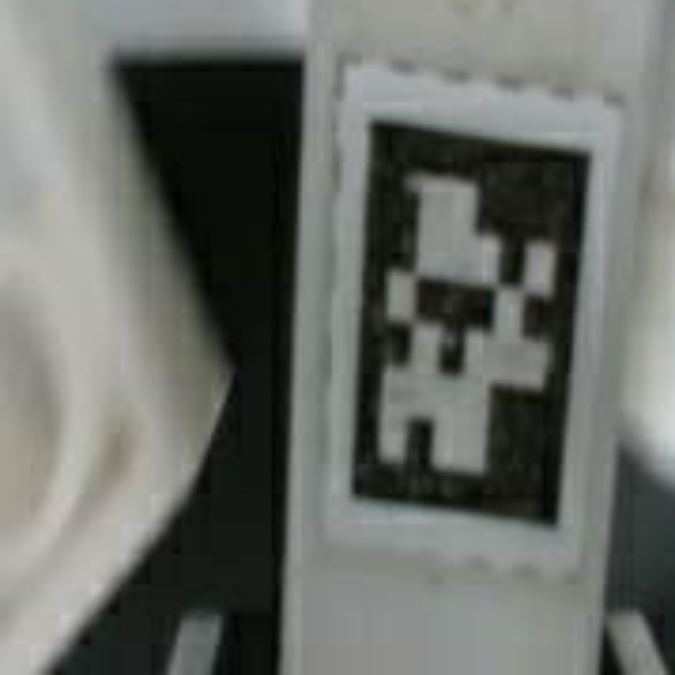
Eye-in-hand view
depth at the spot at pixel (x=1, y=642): 12.0 centimetres
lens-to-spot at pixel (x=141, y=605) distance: 13.9 centimetres
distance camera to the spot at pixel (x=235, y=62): 12.4 centimetres
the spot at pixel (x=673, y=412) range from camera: 10.8 centimetres
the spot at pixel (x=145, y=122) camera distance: 12.6 centimetres
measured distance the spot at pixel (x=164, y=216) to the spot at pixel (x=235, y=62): 2.4 centimetres
